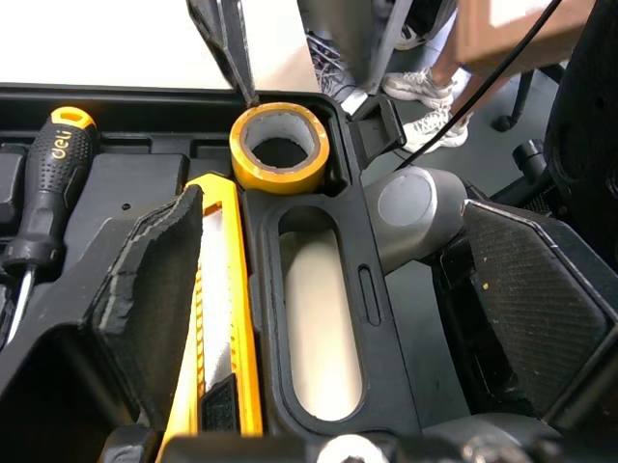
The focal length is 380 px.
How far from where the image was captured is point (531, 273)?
0.073 meters

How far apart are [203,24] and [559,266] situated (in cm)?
14.1

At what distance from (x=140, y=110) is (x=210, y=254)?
0.094m

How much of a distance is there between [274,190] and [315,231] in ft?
0.090

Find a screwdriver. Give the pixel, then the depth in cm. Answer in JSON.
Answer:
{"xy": [48, 183], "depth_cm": 16.3}

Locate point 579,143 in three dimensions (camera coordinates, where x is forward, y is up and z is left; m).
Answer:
(0.205, 0.048, -0.148)

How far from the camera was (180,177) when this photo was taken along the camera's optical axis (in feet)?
0.590

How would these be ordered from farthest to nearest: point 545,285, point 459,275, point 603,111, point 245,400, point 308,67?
point 459,275
point 308,67
point 603,111
point 245,400
point 545,285

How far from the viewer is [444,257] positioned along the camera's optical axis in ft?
1.285

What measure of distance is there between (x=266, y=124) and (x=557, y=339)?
0.512 ft

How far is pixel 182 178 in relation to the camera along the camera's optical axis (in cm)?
18.0

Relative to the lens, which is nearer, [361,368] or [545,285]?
[545,285]

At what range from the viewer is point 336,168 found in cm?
19.5

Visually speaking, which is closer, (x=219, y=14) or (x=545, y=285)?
(x=545, y=285)

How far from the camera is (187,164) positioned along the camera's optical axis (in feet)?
0.618

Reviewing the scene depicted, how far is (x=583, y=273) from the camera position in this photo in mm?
63

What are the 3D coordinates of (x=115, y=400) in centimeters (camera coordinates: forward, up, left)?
(6.1, -2.8, 3.2)

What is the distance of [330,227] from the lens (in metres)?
0.179
